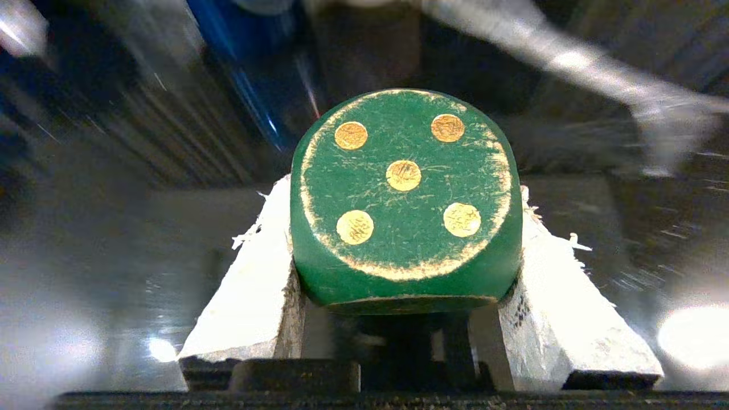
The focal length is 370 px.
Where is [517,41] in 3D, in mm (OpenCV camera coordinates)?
(84, -91, 200)

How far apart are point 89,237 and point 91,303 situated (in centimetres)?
3.2

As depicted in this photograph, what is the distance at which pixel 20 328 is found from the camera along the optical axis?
0.155 meters

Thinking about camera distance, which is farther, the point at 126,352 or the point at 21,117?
the point at 21,117

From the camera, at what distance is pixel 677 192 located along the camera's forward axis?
0.528 feet

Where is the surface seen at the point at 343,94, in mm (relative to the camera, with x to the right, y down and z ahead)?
(-11, -59, 193)

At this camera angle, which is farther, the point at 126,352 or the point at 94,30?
the point at 94,30

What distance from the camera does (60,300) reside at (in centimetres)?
15.9

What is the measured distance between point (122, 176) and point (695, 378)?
0.258 m

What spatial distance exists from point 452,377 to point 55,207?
0.199m

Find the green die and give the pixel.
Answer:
[404, 194]

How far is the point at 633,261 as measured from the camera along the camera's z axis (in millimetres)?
151

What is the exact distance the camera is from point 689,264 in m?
0.149

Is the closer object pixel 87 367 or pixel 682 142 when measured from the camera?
pixel 87 367

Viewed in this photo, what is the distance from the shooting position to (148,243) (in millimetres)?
167

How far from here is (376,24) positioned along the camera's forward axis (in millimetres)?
212

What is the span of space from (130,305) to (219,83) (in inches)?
4.77

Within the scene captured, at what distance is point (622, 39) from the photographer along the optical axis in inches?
7.74
